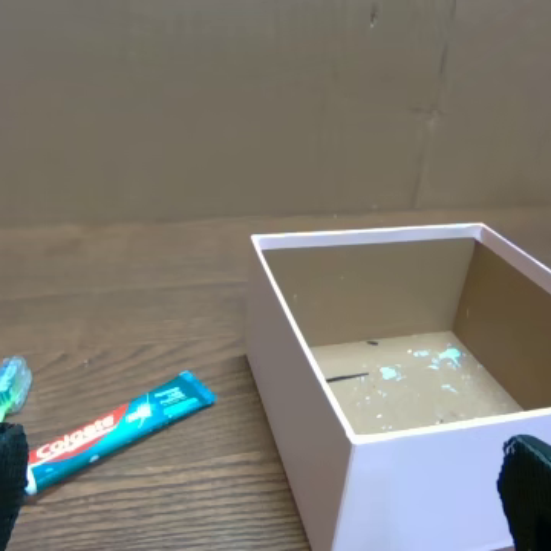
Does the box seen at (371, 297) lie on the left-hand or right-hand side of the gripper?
Right.
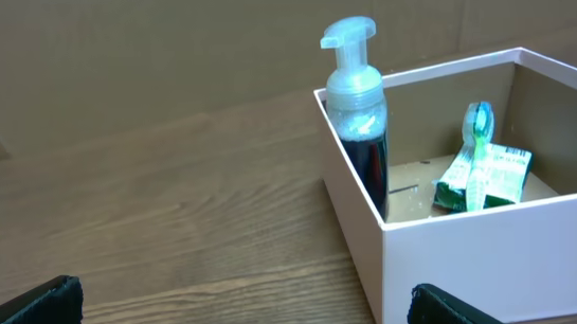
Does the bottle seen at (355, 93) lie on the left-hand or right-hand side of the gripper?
Right.
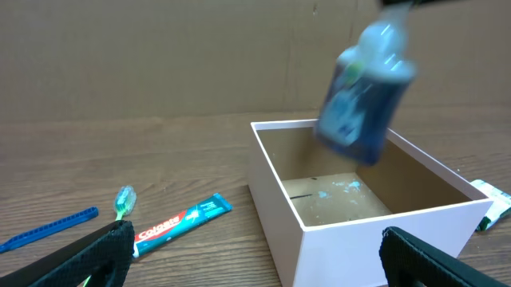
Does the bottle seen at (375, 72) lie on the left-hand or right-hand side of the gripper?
Right.
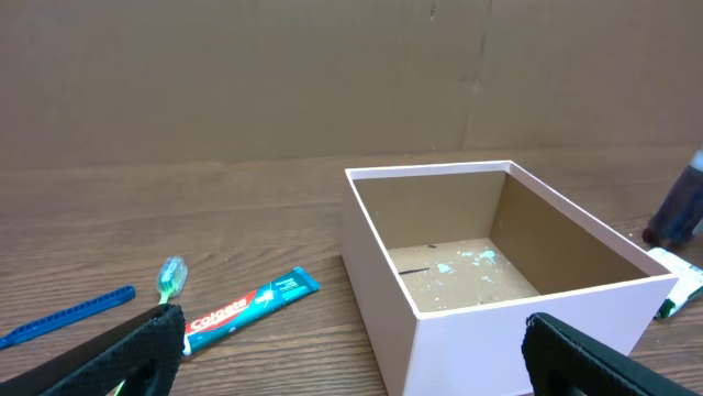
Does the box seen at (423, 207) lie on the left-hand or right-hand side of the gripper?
Right.
